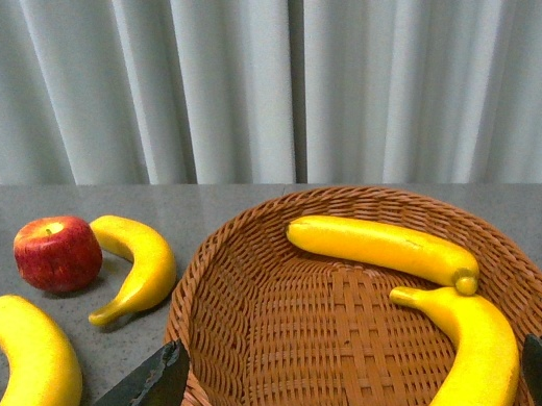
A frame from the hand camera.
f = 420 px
Starting at the small banana at <420, 254> in the picture, which direction, left or right, leads horizontally to the apple?
Answer:
left
If this photo were flipped left-to-right, would the apple be to the right or left of the small banana at <420, 254>?
Answer:
right
To bring the camera into contact with one of the larger banana at <41, 400> or the apple, which needs less travel?
Answer:
the larger banana
Would a gripper nudging the larger banana at <41, 400> straight to the image's vertical midline push it left or right?
Answer:
right
With only the camera's flash as light, would the larger banana at <41, 400> receive more flash light than the apple?
Answer:
yes
Pulling the larger banana at <41, 400> to centre it in the picture: is the trailing edge its left or right side?
Answer:
left
